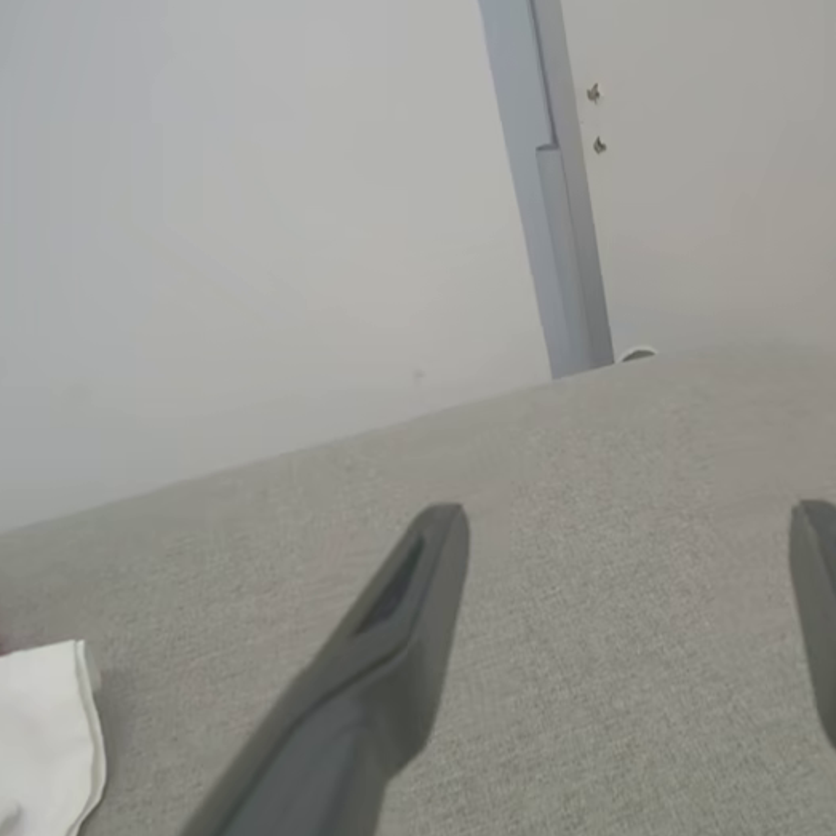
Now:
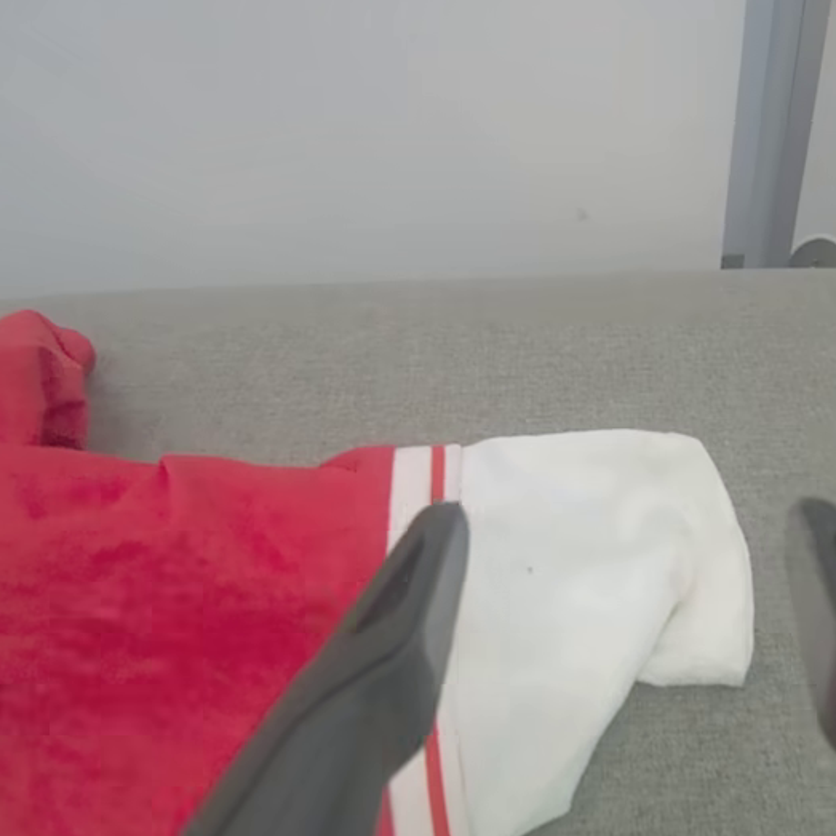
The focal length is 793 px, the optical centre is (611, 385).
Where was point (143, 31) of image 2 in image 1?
out of view
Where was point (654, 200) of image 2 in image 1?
[485, 348]
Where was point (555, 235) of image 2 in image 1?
[403, 401]
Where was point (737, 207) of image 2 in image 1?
[560, 337]
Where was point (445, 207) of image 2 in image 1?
[293, 399]
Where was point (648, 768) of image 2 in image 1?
[561, 770]
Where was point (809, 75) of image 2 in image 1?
[587, 215]
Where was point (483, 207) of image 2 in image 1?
[329, 390]
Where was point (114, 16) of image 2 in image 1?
out of view
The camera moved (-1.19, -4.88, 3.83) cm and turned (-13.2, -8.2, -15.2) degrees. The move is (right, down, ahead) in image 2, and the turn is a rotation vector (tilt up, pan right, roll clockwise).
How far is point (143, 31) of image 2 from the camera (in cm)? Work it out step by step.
In image 1: out of view, so can't triangulate
Depth ~ 43.4 cm
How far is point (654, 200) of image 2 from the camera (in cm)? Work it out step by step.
In image 1: (485, 348)
Lens distortion: small
Corrected for the turn = (485, 348) rotated by (13.2, 8.2, 15.2) degrees = (635, 145)
Shift in y = 145 - 200 = -55 px
Pixels from centre = 145 - 385 = -240 px
Depth = (focal length * move down - pixels from centre * move ahead) / shift = (793 * (-4.88) - (-240) * 3.83) / (-55) = (-3869.84 - (-919.2)) / (-55) = -2950.64 / (-55) = 53.6 cm
